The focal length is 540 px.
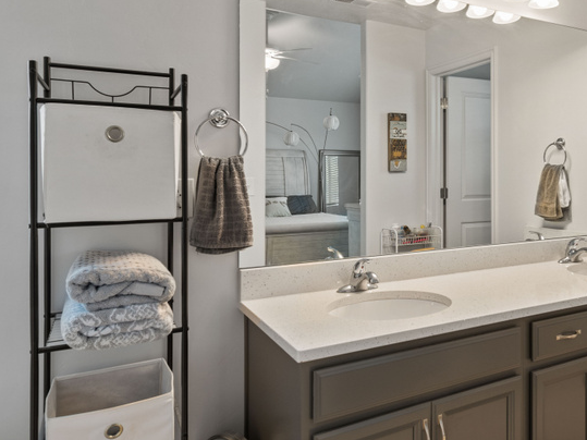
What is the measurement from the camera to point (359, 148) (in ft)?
6.56

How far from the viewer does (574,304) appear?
1702 millimetres

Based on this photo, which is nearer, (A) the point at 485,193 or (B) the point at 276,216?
(B) the point at 276,216

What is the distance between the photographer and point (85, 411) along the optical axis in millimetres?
1713

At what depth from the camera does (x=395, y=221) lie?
2.10 m

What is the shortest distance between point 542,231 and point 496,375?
1.08 metres

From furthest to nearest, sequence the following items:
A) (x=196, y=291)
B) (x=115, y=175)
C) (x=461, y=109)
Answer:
1. (x=461, y=109)
2. (x=196, y=291)
3. (x=115, y=175)

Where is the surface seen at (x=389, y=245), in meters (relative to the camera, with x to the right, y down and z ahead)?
(0.38, 0.10, 2.09)

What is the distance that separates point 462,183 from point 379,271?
57cm

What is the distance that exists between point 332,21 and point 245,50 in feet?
1.18

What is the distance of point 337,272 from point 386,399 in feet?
1.98

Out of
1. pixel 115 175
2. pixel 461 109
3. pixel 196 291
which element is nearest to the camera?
pixel 115 175

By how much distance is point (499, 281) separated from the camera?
2008 millimetres

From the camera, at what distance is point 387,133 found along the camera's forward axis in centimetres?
205

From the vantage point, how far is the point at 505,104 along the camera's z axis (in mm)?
2306

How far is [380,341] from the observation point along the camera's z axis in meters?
1.42

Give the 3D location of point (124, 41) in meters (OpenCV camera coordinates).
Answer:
(-0.49, -0.54, 1.70)

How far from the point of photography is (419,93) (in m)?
2.09

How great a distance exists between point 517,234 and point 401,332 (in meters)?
1.23

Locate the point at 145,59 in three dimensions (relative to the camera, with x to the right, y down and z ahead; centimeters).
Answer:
(-44, -49, 172)

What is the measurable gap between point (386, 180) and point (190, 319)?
0.86 metres

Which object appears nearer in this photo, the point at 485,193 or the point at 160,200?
the point at 160,200
